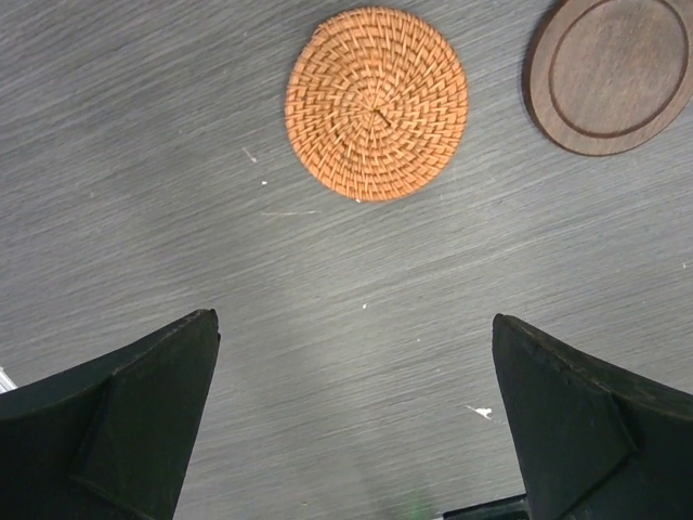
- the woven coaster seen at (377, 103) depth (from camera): 250 millimeters
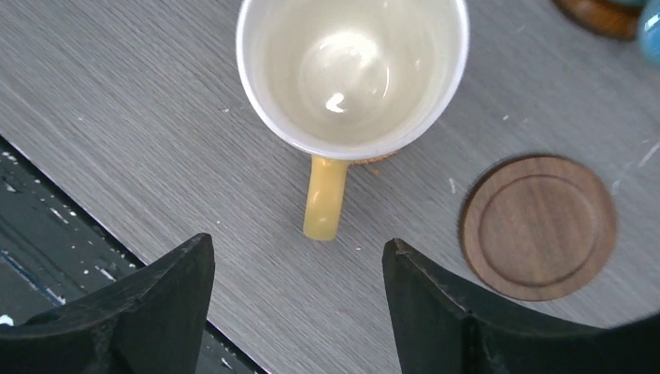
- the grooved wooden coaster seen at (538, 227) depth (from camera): 249 millimeters
